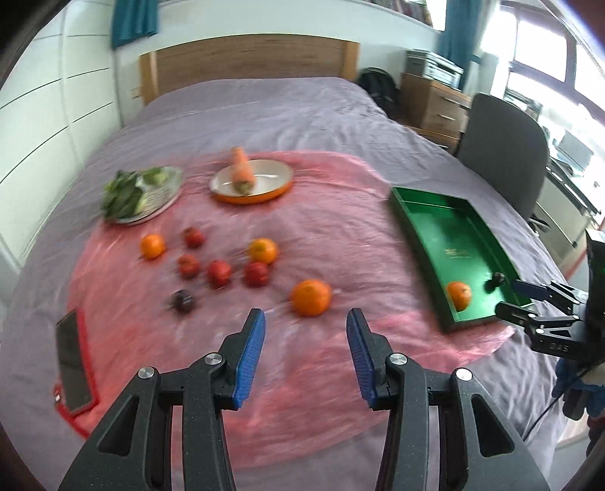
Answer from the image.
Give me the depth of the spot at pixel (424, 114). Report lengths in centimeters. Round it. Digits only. 132
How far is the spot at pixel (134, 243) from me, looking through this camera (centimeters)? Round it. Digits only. 32
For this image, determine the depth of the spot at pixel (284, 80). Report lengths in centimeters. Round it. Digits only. 108
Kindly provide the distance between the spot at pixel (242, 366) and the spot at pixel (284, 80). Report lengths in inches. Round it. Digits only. 58
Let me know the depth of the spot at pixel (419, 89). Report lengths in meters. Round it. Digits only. 1.27
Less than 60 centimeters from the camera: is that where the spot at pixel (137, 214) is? yes
